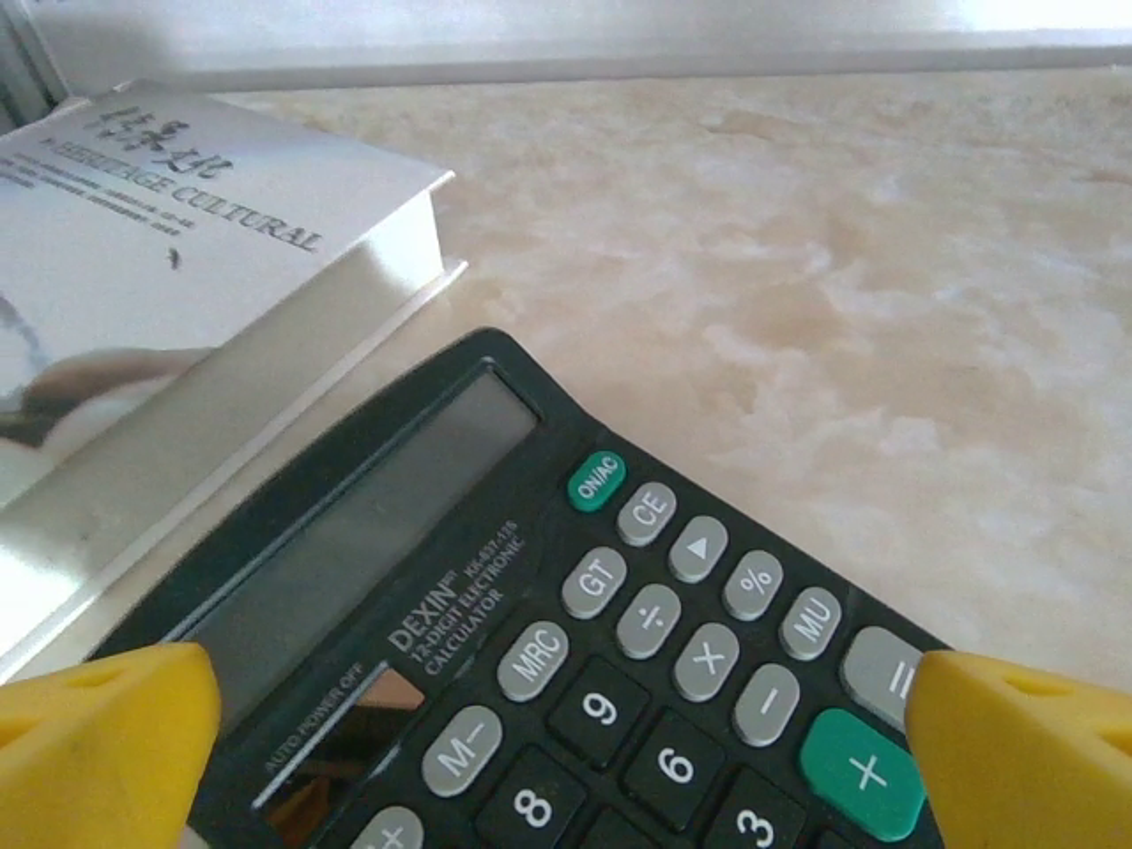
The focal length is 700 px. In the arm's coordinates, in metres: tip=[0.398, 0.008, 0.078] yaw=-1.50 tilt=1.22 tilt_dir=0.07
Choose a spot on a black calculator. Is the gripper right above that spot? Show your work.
Black calculator: at (582, 655)
Where the gripper would land: (558, 786)
Gap right in the picture ≈ 0.005 m
Gap up in the picture ≈ 0.025 m
Picture right, in the arm's axes = (cos(yaw), sin(yaw)) = (cos(-1.50), sin(-1.50)) = (0.071, -0.997)
Picture up, in the arm's axes = (-sin(yaw), cos(yaw)) = (0.997, 0.071)
Move = gap right × picture right + gap up × picture up = 0.005 × (0.071, -0.997) + 0.025 × (0.997, 0.071) = (0.025, -0.003) m
Target = tip + move = (0.398, 0.008) + (0.025, -0.003) = (0.423, 0.005) m
Length of the move = √(0.025² + (-0.003)²) = 0.025 m
Lined up (within 0.02 m)? 0.025 ≥ 0.02, so no
